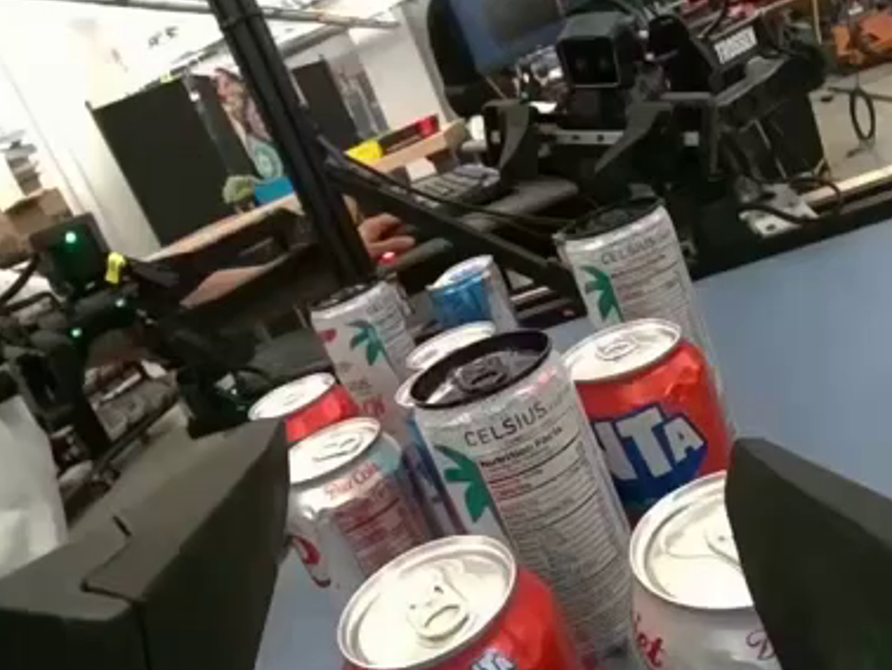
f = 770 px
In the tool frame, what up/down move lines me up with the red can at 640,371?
0.064 m down.

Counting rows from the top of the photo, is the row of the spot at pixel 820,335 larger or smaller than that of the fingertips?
Smaller.

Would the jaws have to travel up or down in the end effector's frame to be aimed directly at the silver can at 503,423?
Down.

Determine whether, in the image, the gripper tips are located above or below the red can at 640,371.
Below.

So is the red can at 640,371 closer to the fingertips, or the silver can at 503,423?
The silver can.

